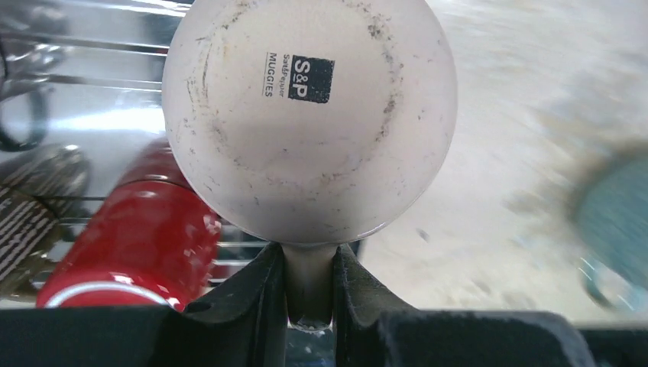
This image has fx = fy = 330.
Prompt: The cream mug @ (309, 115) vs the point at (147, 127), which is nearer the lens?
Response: The cream mug @ (309, 115) is in front.

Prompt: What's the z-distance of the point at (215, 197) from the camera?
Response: Roughly 8.7 cm.

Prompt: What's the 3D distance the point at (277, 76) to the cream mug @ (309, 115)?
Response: That's roughly 1.2 cm.

